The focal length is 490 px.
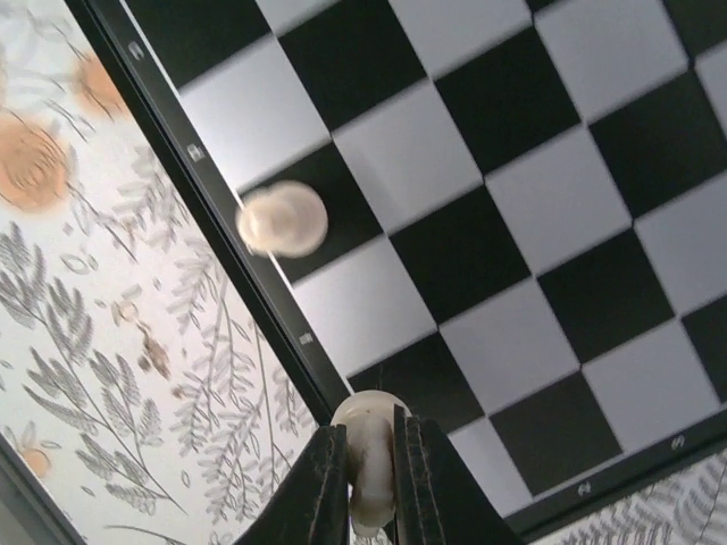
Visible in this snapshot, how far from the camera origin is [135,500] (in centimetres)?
17.4

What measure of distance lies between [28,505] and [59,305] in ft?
0.251

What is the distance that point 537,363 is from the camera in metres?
0.145

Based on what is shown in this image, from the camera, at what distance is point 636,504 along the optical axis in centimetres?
16.7

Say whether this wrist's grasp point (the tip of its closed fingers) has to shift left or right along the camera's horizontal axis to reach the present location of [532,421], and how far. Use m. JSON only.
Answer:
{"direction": "right", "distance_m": 0.048}

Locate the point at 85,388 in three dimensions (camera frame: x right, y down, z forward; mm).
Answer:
(-97, 40, 169)

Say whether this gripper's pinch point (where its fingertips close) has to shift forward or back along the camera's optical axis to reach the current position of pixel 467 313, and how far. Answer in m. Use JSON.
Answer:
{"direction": "forward", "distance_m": 0.048}

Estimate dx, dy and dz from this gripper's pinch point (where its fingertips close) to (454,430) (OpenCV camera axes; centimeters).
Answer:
(2.5, 1.4, 5.4)

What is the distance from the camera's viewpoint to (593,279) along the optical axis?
0.461 ft

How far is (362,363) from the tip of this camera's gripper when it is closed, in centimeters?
5.2

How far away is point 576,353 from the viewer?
144 millimetres

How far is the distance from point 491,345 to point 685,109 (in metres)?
0.085

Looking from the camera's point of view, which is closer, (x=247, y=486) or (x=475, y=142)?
(x=475, y=142)

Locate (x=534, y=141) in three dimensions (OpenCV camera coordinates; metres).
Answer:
(0.048, -0.037, 0.136)

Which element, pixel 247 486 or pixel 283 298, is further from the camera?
pixel 247 486

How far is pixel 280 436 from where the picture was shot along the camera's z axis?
0.169m

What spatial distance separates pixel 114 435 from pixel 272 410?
0.188 ft

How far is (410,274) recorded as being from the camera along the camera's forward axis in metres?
0.142

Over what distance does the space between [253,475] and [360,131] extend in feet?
0.401

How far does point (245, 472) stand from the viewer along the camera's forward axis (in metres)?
0.171

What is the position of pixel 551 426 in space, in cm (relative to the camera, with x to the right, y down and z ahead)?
(5.8, 4.7, 14.7)

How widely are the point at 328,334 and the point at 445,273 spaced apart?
0.128 feet

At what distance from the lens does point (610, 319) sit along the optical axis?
0.466 ft

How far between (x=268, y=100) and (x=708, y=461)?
0.610 ft
